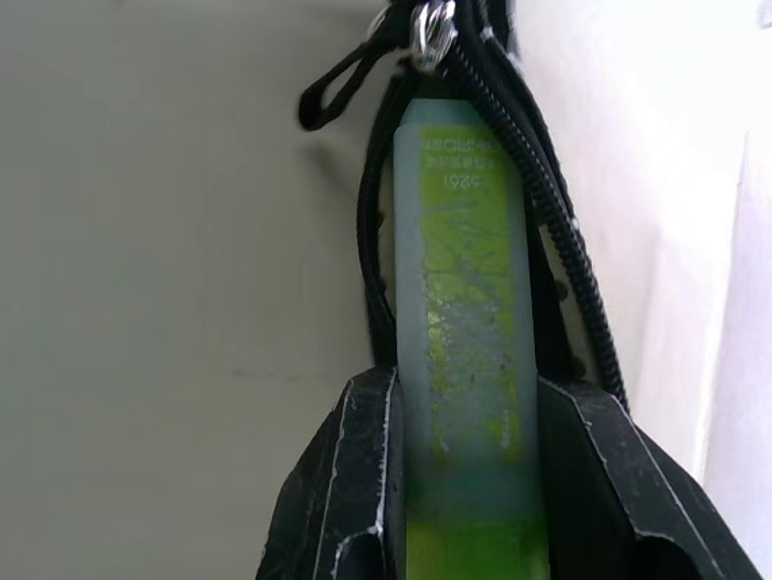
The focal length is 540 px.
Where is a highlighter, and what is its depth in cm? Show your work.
Pixel: (463, 312)
Endpoints: (400, 378), (535, 373)
Apparent size = √((535 − 400)² + (378 − 373)²) = 135 px
Real size ≈ 2.2 cm
Distance from the camera = focal length × real size ÷ apparent size = 540 × 2.2 ÷ 135 = 8.8 cm
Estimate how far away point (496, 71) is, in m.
0.096
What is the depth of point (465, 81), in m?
0.094
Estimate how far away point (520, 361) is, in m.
0.089
